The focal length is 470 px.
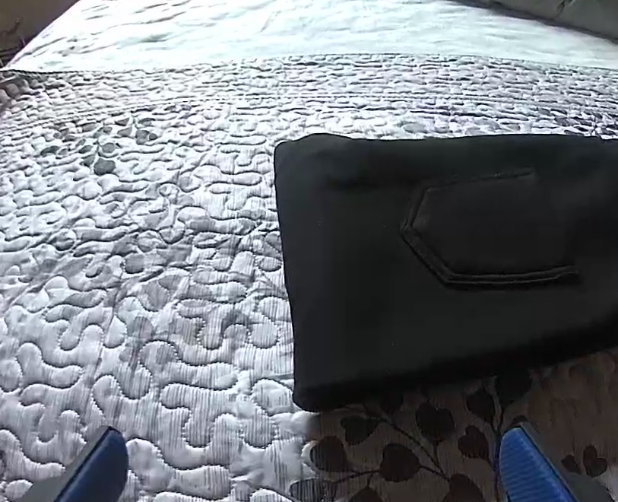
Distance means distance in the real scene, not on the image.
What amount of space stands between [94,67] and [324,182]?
1.832ft

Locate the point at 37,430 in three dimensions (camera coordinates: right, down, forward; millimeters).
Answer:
(-174, 110, 245)

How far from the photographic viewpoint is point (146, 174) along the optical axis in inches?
16.66

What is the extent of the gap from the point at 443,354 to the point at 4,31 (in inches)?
91.98

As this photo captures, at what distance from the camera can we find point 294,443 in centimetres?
24.7

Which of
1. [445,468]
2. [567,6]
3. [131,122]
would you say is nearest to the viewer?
[445,468]

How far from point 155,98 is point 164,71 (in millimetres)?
100

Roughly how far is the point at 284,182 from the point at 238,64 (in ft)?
1.22

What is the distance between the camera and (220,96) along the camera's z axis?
1.778 ft

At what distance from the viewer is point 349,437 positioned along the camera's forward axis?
0.818 feet

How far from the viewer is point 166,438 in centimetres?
24.5

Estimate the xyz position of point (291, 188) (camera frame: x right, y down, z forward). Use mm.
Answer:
(-13, -45, 337)

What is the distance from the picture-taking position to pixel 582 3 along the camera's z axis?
73.3 cm

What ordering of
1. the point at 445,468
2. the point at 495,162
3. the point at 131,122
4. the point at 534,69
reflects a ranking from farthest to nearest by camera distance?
the point at 534,69
the point at 131,122
the point at 495,162
the point at 445,468

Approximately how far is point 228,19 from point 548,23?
2.095 ft

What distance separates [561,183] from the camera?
1.020ft

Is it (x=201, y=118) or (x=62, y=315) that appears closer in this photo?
(x=62, y=315)

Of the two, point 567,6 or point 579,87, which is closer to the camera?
point 579,87

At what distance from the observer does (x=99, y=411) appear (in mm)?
254

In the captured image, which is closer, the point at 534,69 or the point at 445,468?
the point at 445,468

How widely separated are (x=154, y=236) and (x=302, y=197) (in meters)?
0.12

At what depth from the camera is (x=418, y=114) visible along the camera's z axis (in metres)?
0.50

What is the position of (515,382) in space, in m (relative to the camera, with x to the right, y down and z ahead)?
(0.132, 0.082, 0.270)
